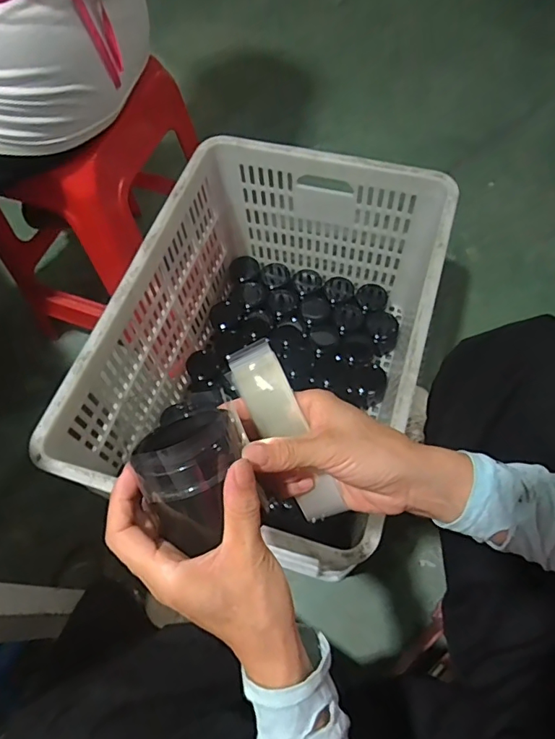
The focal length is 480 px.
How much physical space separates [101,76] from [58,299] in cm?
42.3

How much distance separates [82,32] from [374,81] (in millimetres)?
1049

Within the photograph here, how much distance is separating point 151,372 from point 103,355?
0.547ft

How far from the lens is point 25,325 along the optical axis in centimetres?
100.7

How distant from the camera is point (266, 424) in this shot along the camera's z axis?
0.318 meters

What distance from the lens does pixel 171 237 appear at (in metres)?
0.752

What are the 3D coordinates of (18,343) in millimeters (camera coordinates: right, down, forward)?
(-541, -54, 997)

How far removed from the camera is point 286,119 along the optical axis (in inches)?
40.71

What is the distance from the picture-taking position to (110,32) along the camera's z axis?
57.0cm

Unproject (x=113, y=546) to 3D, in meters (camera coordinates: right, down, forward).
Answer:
(-0.090, 0.097, 0.262)

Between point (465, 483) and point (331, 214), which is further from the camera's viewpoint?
point (331, 214)

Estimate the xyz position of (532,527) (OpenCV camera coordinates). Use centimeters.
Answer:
(15.6, 9.7, 29.2)

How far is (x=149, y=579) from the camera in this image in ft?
0.829

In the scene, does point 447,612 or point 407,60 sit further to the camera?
point 407,60

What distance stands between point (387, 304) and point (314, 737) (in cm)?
84.9

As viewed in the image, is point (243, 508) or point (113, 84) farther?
point (113, 84)

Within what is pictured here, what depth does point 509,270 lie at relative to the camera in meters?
1.171

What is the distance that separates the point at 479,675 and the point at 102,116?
29.01 inches

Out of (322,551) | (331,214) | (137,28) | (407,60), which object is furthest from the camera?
(407,60)

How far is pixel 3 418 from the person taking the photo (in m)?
0.980

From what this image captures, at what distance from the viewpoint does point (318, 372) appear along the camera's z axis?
920mm

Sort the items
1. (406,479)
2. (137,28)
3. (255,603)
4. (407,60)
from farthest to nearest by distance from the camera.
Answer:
(407,60) → (137,28) → (406,479) → (255,603)

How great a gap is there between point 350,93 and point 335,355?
93.8 cm
